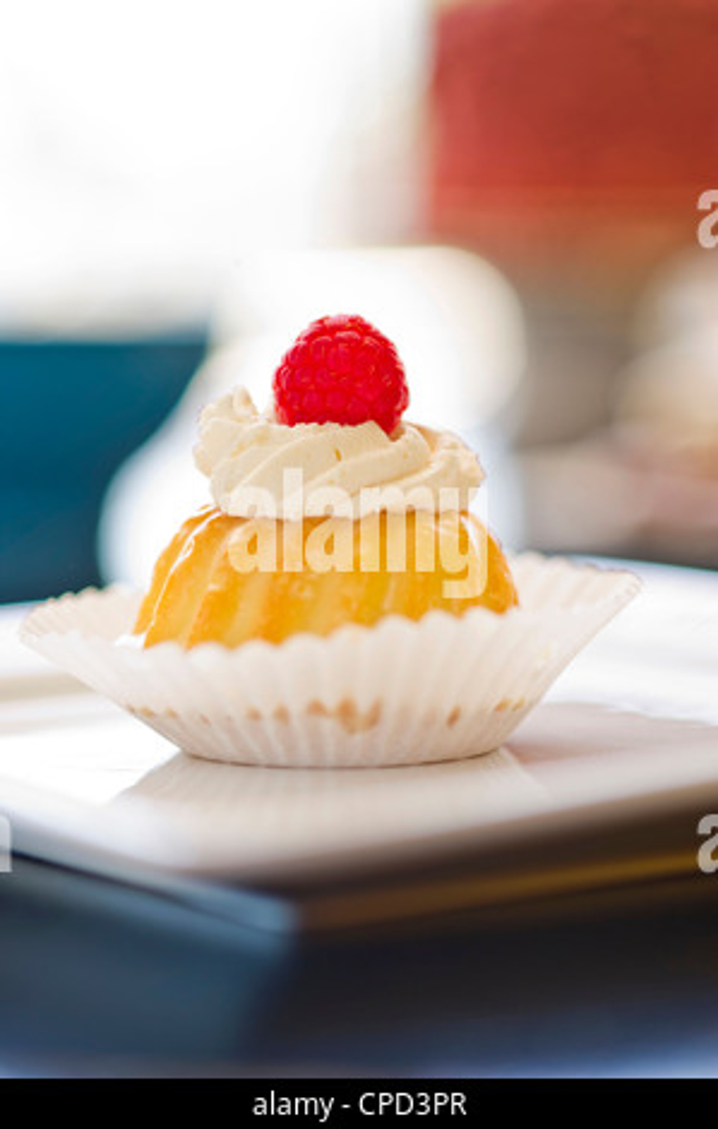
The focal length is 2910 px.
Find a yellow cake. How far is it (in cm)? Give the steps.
Location: (322, 510)
Opposite edges: (135, 625), (447, 433)
Apparent size = sqrt((447 - 135)^2 + (625 - 433)^2) = 366 px
Actual size: about 5.2 cm
Distance = focal length * actual size / apparent size = 2910 * 5.2 / 366 = 41.3 cm
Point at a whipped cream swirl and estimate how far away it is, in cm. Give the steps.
Location: (327, 464)
Opposite edges: (195, 455), (481, 479)
Apparent size = sqrt((481 - 195)^2 + (479 - 455)^2) = 287 px
Actual size: about 4.0 cm
Distance = focal length * actual size / apparent size = 2910 * 4.0 / 287 = 40.6 cm
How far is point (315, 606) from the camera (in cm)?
39.9
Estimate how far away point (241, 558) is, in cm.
40.7
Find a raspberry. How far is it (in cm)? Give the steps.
Location: (342, 375)
Opposite edges: (274, 375), (404, 375)
Apparent size = 404 - 274 = 130 px
Actual size: about 1.8 cm
Distance = focal length * actual size / apparent size = 2910 * 1.8 / 130 = 40.3 cm
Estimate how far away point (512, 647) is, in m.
0.400
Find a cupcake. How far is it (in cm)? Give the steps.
Location: (332, 584)
Opposite edges: (30, 618), (635, 580)
Apparent size = sqrt((635 - 30)^2 + (618 - 580)^2) = 606 px
Actual size: about 8.4 cm
Distance = focal length * actual size / apparent size = 2910 * 8.4 / 606 = 40.3 cm
